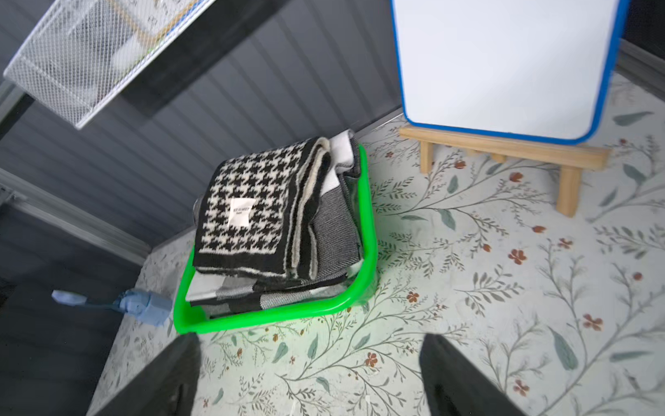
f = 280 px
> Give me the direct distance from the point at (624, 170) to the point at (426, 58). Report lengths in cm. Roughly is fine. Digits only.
26
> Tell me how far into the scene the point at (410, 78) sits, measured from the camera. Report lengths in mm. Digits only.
375
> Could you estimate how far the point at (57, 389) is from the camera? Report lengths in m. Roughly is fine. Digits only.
0.61
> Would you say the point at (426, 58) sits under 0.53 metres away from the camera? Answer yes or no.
Yes
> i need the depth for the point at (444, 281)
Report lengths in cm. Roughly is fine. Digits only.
38
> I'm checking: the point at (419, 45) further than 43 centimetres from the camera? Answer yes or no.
No
